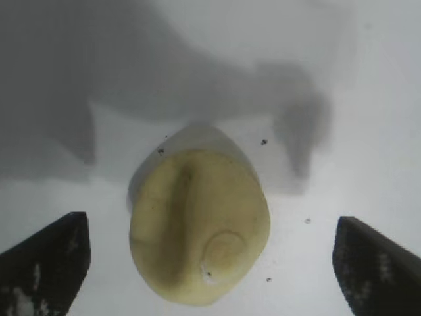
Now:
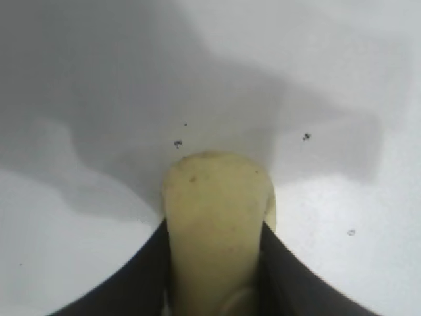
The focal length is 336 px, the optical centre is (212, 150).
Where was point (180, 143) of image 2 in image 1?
[163, 151]
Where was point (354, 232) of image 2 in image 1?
[309, 220]
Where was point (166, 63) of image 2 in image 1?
[149, 88]
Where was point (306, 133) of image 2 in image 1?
[263, 140]
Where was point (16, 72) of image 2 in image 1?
[32, 99]
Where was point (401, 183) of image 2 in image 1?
[342, 177]
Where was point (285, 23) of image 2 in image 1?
[239, 55]
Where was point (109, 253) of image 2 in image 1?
[108, 246]
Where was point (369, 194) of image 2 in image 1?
[317, 187]
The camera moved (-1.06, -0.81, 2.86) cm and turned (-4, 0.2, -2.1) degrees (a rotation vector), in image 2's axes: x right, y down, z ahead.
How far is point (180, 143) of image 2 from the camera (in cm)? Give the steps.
Match in image 1: (163, 151)
Lens distortion: small
Without the rotation = (163, 151) rotated by (4, -0.2, 2.1) degrees = (162, 126)
Shift in x = 162 − 180 = -18 px
Pixels from centre = 162 − 212 = -50 px
Depth = (focal length × move right − pixels from centre × move ahead) / shift = (336 × (-1.06) − (-50) × 2.86) / (-18) = (-356.16 − (-143)) / (-18) = -213.16 / (-18) = 11.8 cm
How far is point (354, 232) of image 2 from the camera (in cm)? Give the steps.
Match in image 1: (309, 220)
Lens distortion: small
Without the rotation = (309, 220) rotated by (4, -0.2, 2.1) degrees = (304, 199)
Shift in x = 304 − 354 = -50 px
Pixels from centre = 304 − 212 = 92 px
Depth = (focal length × move right − pixels from centre × move ahead) / shift = (336 × (-1.06) − 92 × 2.86) / (-50) = (-356.16 − 263.12) / (-50) = -619.28 / (-50) = 12.4 cm
